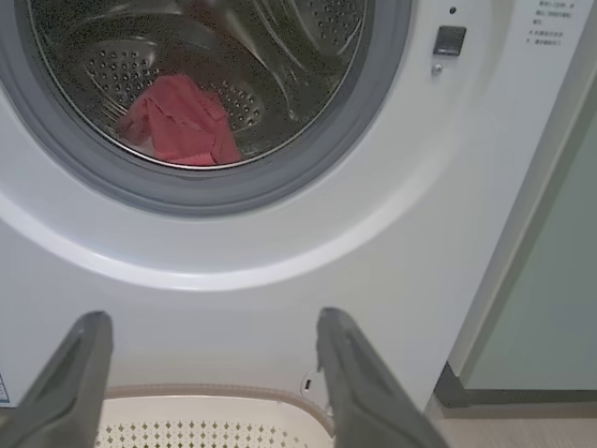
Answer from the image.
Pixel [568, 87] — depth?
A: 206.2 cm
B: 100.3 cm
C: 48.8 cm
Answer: C
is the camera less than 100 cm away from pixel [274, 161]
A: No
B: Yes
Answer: B
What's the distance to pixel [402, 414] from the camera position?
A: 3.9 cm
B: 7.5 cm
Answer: B
